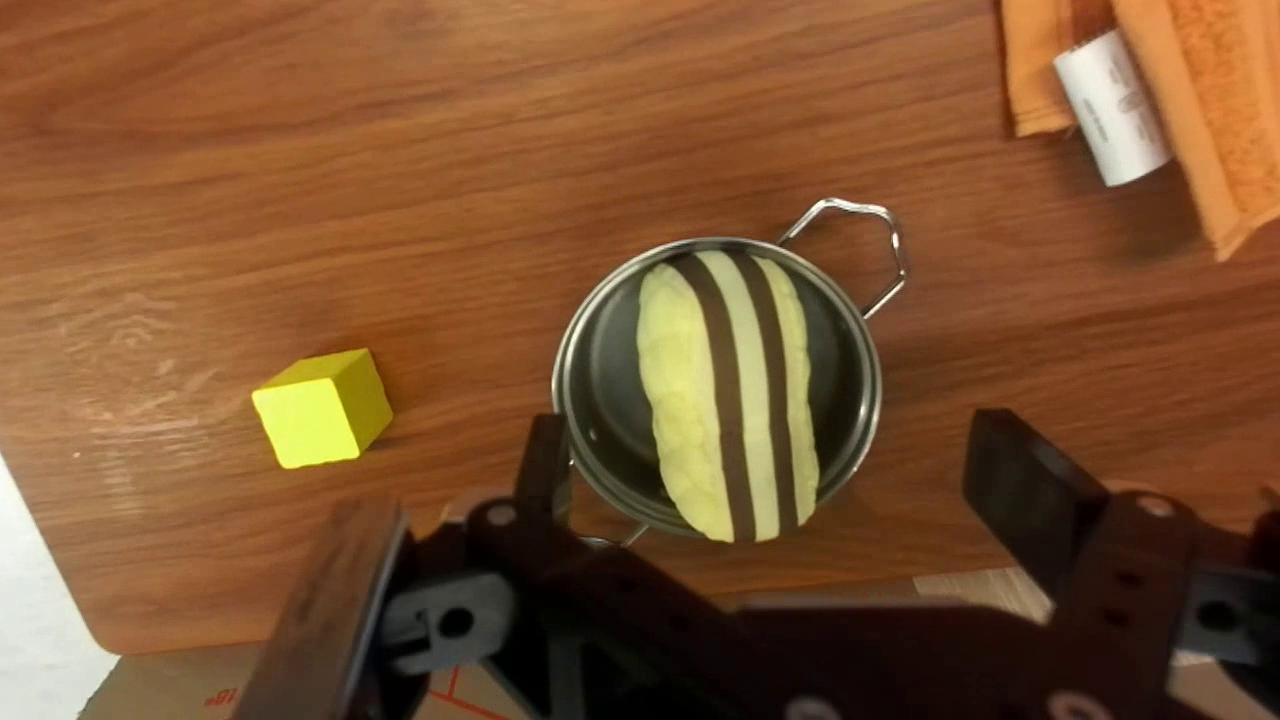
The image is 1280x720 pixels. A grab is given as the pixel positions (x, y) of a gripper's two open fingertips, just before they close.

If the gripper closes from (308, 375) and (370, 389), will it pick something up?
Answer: No

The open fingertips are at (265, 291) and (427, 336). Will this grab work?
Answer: No

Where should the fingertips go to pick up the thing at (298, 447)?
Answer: [[282, 314], [370, 476]]

